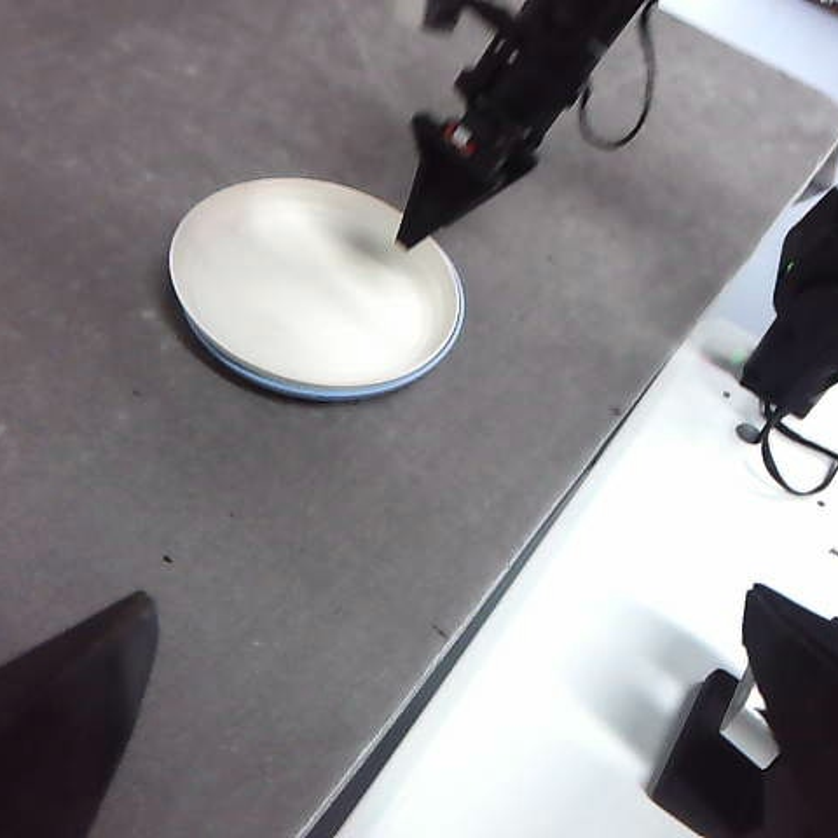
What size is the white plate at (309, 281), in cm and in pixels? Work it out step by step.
Physical span ≈ 20.4 cm
Edge pixels: (173, 289), (463, 289)
Span in the image = 463 - 173 = 290 px
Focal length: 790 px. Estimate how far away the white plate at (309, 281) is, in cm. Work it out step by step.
Distance = focal length * physical span / span in the image = 790 * 20.4 / 290 = 55.6 cm
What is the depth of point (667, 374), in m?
0.62
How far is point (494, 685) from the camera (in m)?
0.44
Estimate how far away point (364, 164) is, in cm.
70.6
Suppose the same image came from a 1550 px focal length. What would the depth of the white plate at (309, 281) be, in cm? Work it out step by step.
Distance = focal length * physical span / span in the image = 1550 * 20.4 / 290 = 109.0 cm
